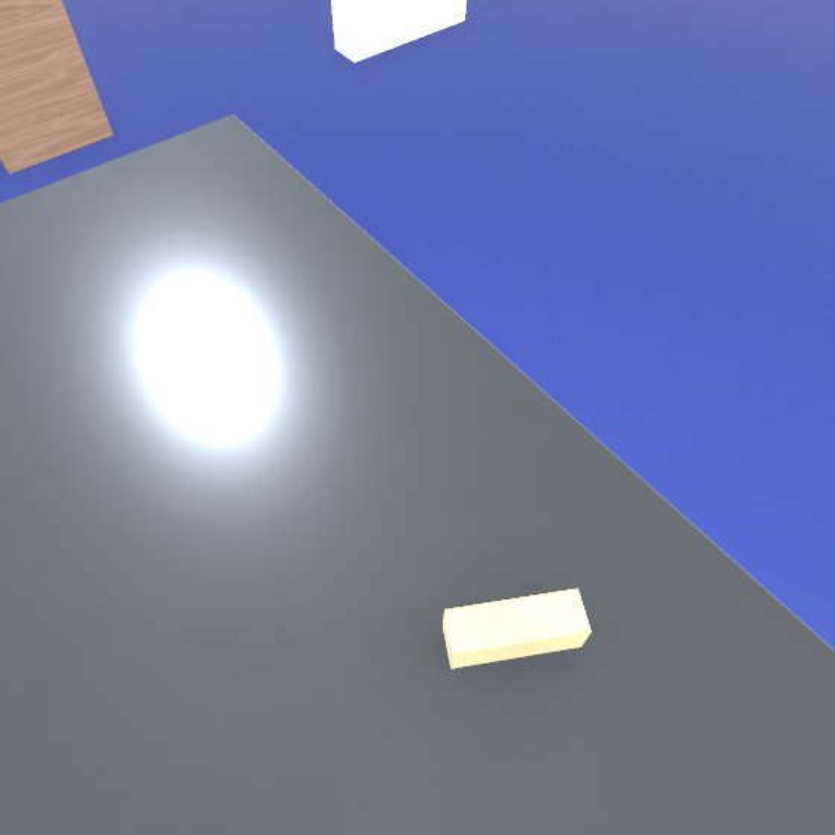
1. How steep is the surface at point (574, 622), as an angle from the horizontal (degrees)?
0
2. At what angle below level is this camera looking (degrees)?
55
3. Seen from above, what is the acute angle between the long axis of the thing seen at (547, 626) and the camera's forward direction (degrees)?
80
